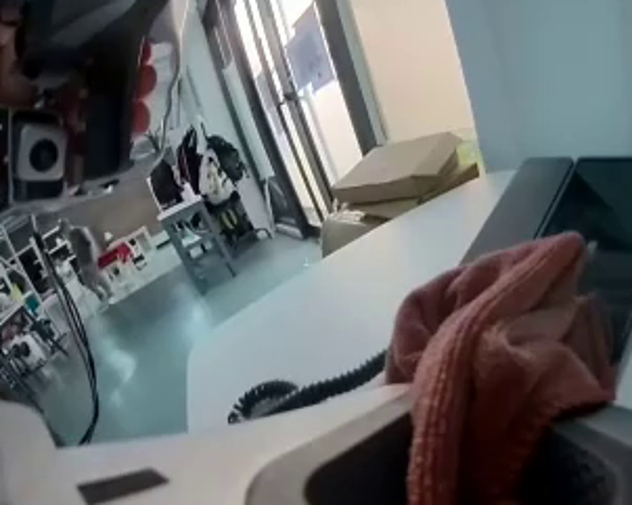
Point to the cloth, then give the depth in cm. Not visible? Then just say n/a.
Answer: <499, 346>, 7 centimeters
